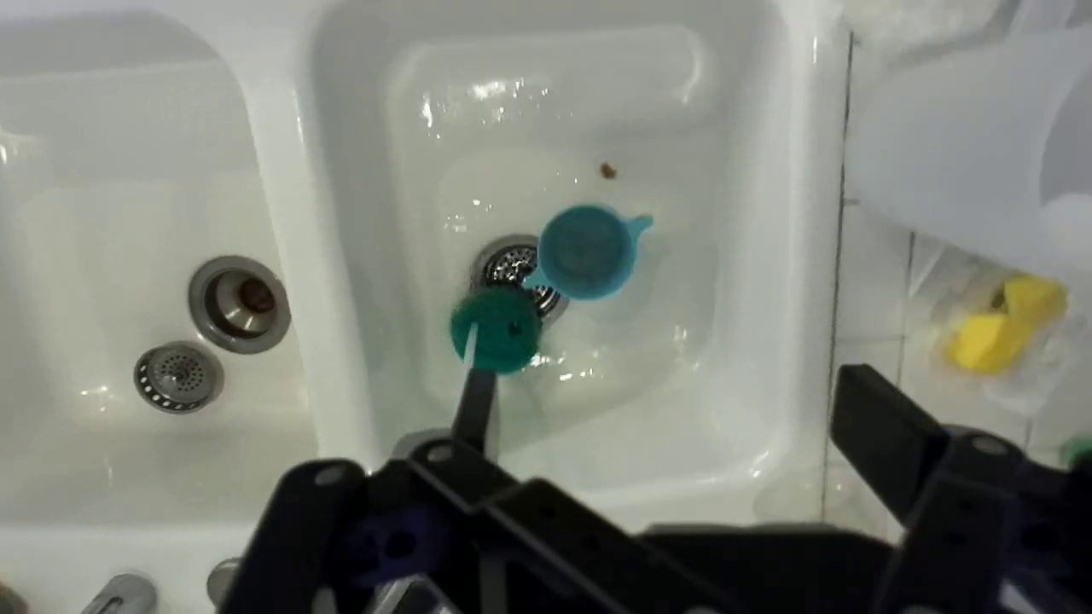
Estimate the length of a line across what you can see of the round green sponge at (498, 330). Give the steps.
Physical size ≈ 9.9 cm
Opposite edges: (450, 330), (540, 330)
Apparent size = 540 − 450 = 90 px
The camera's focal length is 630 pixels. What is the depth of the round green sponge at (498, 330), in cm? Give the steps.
Distance from the camera = focal length × physical size / apparent size = 630 × 9.9 / 90 = 69.3 cm
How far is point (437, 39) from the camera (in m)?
0.60
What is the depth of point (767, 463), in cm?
53.5
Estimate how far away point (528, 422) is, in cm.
70.3
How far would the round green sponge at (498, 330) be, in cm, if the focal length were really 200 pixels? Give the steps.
Distance from the camera = focal length × physical size / apparent size = 200 × 9.9 / 90 = 22.0 cm
